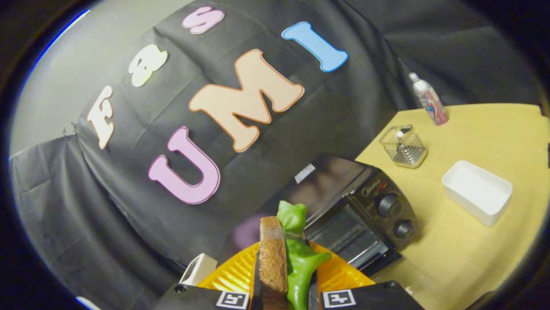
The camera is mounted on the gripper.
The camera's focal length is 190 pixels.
measured depth of the spot at (x=146, y=82) (centimeters): 63
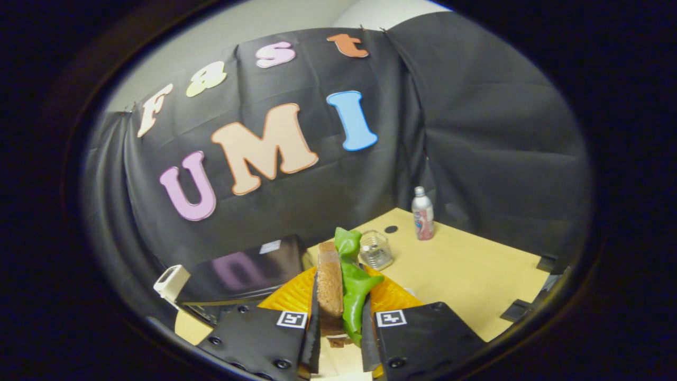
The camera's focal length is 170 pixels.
measured depth of the toaster oven at (x=238, y=272) (centimeters): 28
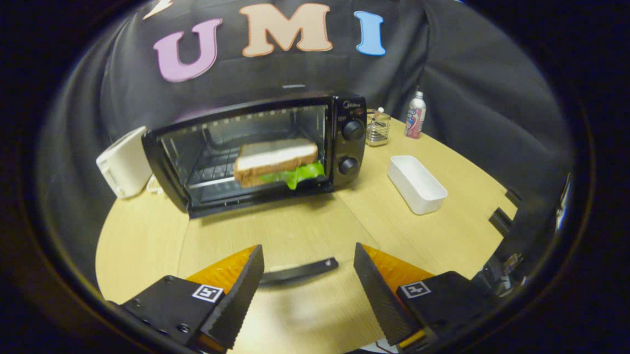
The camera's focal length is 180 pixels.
measured depth of the bottle at (x=415, y=115) (centimeters): 52
